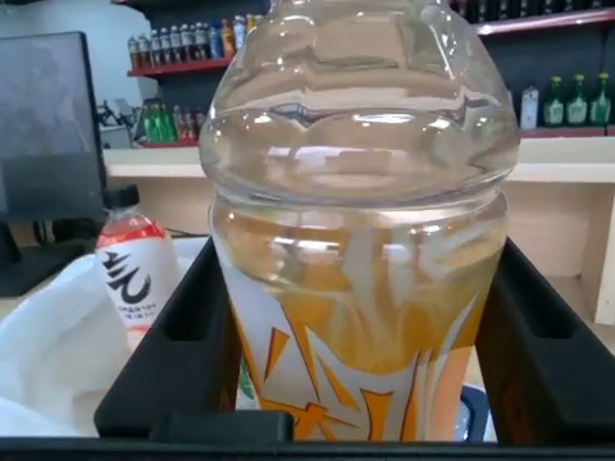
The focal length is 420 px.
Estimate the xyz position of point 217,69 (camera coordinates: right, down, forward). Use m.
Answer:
(-0.482, -0.859, 2.235)

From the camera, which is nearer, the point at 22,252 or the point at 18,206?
the point at 18,206

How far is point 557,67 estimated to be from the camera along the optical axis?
68.44 inches

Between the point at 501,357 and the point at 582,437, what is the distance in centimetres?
2.5

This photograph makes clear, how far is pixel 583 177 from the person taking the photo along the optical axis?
0.41 metres

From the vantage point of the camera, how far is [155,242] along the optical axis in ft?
1.25

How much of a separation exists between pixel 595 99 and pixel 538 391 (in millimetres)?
2020

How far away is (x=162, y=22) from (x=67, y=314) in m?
2.31

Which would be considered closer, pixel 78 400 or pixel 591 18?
pixel 78 400

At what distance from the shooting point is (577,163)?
1.372 ft

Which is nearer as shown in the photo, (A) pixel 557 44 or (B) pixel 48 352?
(B) pixel 48 352

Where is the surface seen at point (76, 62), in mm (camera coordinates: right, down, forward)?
(-365, -266, 666)

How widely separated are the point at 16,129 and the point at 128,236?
1.637 feet

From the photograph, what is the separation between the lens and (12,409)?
0.35 m

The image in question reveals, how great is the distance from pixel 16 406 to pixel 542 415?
41.1 centimetres

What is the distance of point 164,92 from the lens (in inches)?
96.63

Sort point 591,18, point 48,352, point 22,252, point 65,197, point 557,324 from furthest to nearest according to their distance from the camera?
point 591,18 > point 22,252 > point 65,197 > point 48,352 > point 557,324

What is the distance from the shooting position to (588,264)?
0.49 meters

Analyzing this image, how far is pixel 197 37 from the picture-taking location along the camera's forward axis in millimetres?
2104

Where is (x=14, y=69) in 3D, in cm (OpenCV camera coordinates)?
(-47.5, -26.2, 68.9)

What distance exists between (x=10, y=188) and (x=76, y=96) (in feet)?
0.66

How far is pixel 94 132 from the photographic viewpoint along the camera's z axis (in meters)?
0.68

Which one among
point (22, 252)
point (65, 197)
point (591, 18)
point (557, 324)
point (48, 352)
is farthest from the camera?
point (591, 18)
